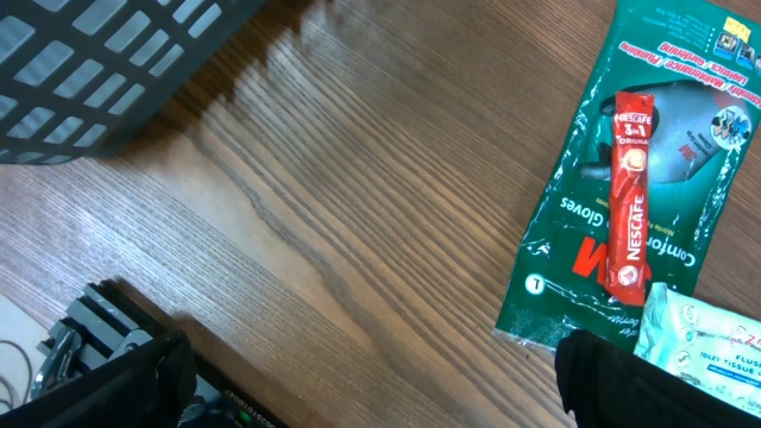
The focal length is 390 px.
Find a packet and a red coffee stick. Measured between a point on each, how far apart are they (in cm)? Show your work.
Packet: pixel (678, 55), depth: about 28.6 cm
Red coffee stick: pixel (633, 120), depth: about 28.1 cm
Difference in the image plane: about 6.3 cm
Depth difference = 28.6 - 28.1 = 0.5 cm
Total distance = sqrt(difference in the image plane^2 + depth difference^2) = sqrt(6.3^2 + 0.5^2) = 6.3 cm
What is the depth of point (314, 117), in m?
0.302
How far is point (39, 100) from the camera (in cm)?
19.6
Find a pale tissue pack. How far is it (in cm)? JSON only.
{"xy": [698, 340], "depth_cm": 26.5}
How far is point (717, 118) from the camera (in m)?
0.285
